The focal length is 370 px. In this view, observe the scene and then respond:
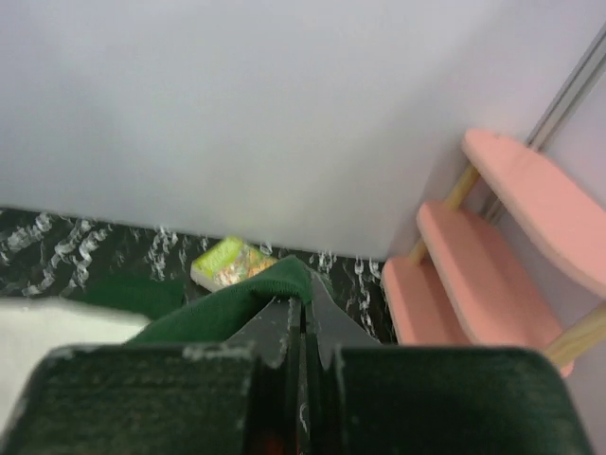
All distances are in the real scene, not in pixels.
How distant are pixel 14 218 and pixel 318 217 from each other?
61.3cm

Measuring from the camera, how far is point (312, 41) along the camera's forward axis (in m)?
0.56

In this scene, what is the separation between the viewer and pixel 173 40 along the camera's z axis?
1.822 ft

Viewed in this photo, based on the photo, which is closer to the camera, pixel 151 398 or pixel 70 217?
pixel 151 398

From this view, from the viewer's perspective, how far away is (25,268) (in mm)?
654

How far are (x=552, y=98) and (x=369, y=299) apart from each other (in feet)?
1.64

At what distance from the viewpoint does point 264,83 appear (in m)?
0.60

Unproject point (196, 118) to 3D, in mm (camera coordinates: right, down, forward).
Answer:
(-191, -196, 640)

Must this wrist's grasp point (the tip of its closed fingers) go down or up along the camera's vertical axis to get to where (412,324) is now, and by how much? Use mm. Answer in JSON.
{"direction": "down", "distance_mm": 162}

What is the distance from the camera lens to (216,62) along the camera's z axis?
1.902ft

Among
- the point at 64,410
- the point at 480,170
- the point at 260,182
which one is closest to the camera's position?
the point at 64,410

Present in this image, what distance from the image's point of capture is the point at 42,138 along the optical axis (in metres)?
0.65

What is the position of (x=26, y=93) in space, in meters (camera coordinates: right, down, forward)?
(-0.457, -0.225, 0.598)

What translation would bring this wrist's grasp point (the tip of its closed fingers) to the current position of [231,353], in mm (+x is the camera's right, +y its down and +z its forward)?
(-5, -8, -115)

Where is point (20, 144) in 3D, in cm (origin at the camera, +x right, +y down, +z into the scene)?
(-51.5, -15.6, 65.9)

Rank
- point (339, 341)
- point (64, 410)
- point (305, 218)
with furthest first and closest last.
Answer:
point (305, 218)
point (339, 341)
point (64, 410)

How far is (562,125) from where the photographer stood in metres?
0.64

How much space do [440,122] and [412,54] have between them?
137mm

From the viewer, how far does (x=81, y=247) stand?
28.27 inches

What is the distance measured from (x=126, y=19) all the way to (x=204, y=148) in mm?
226

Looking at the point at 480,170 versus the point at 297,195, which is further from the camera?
the point at 297,195

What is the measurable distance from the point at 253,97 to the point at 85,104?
0.924ft

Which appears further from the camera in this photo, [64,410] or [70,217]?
[70,217]

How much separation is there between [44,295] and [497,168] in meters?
0.76

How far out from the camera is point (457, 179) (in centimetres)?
74.5

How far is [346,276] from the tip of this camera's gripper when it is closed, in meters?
0.69

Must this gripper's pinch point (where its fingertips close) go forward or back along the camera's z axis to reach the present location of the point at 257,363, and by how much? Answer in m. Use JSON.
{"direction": "back", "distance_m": 0.111}
